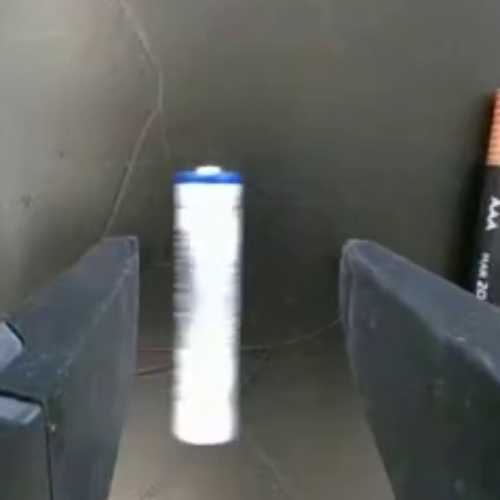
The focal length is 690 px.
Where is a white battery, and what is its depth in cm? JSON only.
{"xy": [207, 188], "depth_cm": 11.0}
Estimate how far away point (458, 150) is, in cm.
11.3
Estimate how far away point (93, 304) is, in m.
0.079
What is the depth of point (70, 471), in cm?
6.5
